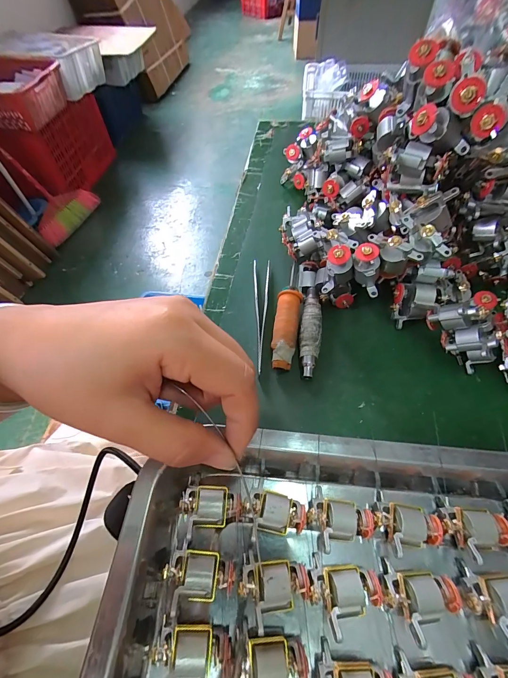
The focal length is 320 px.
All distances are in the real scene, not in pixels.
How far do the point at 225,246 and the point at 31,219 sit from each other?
1.594 m

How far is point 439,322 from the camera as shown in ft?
0.688

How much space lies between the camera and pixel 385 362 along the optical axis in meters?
0.232

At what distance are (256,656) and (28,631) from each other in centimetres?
22.9

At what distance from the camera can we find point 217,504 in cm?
17.0

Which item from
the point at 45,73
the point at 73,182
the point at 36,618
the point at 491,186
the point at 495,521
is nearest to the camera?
the point at 495,521

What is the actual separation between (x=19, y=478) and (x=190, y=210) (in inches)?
58.08

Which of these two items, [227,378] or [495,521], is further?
[495,521]

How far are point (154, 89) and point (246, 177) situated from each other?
2.550 metres

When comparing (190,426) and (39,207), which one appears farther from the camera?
(39,207)

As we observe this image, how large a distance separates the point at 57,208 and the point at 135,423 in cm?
178.8

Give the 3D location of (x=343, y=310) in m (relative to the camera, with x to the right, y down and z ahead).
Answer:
(0.071, -0.023, 0.253)

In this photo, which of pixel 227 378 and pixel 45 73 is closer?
pixel 227 378

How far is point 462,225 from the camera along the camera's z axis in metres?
0.228

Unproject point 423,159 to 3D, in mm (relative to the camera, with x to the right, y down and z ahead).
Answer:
(93, -98, 173)

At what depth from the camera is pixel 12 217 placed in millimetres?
1275

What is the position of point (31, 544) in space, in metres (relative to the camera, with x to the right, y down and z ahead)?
(-0.203, 0.187, 0.288)

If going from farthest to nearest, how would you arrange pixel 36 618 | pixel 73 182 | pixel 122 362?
pixel 73 182
pixel 36 618
pixel 122 362

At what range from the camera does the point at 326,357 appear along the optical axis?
0.229m

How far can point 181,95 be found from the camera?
2.117m

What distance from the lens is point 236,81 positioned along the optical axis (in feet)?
6.906

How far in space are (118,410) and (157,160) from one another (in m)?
2.373

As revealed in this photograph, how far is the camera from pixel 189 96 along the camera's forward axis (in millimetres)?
2041
